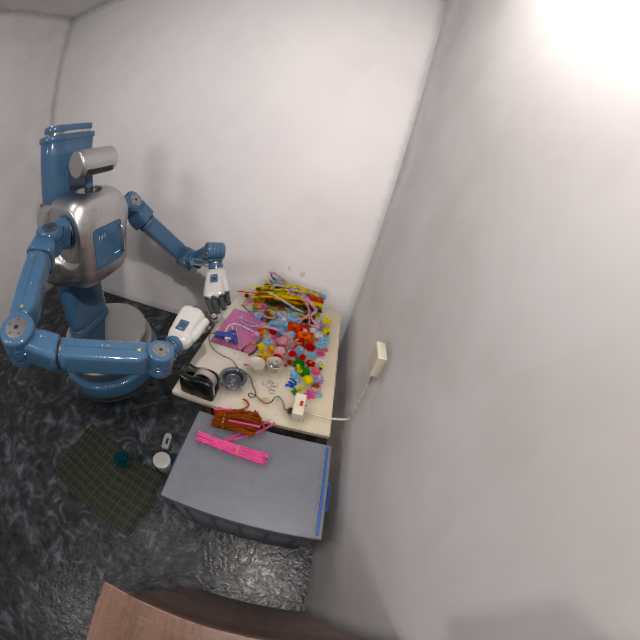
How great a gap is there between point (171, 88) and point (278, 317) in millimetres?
1538

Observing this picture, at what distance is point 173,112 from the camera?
1.097 meters

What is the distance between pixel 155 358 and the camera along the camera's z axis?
0.614m

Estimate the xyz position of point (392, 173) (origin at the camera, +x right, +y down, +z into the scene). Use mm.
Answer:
(372, -751, 1233)

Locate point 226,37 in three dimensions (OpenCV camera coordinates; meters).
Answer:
(-0.502, -1.517, 0.840)

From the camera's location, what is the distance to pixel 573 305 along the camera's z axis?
0.191 meters

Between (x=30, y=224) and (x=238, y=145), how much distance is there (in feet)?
6.392

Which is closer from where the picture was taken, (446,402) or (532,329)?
(532,329)

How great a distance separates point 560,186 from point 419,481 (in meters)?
0.489

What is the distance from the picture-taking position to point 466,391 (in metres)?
0.356

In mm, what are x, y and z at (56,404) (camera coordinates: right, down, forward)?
(-1490, 478, 981)

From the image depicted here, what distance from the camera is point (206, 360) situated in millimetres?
1105

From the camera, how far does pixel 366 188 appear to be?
1.296m

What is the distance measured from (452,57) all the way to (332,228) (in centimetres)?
105.6

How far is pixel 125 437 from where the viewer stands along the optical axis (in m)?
1.037

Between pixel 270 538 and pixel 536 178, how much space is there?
1.192 meters

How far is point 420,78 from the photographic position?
91.9 centimetres

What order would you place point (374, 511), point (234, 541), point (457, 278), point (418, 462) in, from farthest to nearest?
point (234, 541) > point (374, 511) > point (457, 278) > point (418, 462)

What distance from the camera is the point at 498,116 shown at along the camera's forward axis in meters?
0.345

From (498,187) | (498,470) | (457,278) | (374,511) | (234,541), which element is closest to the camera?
(498,470)

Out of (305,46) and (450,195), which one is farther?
(305,46)

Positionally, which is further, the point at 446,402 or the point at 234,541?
the point at 234,541

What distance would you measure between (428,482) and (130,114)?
7.192 feet
